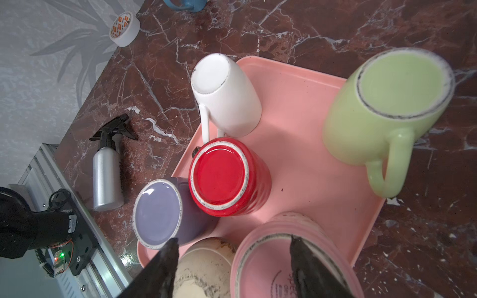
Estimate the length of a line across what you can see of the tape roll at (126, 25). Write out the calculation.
Real span ≈ 8.8 cm
Edge pixels: (114, 42), (135, 16)
Apparent span = √((135 − 114)² + (42 − 16)²) = 33 px
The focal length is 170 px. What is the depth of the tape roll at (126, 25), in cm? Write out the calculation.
Distance = focal length × real span ÷ apparent span = 170 × 8.8 ÷ 33 = 45.3 cm
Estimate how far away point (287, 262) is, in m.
0.115
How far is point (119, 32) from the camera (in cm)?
50.2
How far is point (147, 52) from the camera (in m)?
0.436
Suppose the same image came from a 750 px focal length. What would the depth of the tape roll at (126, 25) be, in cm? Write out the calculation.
Distance = focal length × real span ÷ apparent span = 750 × 8.8 ÷ 33 = 200.0 cm
